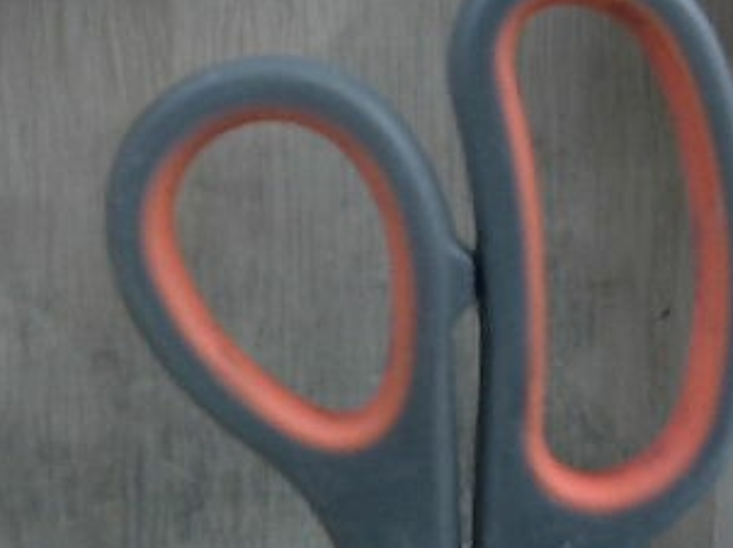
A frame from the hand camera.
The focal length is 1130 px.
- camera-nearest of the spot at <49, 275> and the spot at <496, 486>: the spot at <496, 486>
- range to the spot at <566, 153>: 20.2 centimeters
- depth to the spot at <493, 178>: 13.6 centimeters
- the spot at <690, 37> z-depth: 13.7 centimeters
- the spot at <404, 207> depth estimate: 13.6 centimeters
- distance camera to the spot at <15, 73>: 19.1 centimeters
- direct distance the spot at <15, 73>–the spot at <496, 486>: 10.9 centimeters
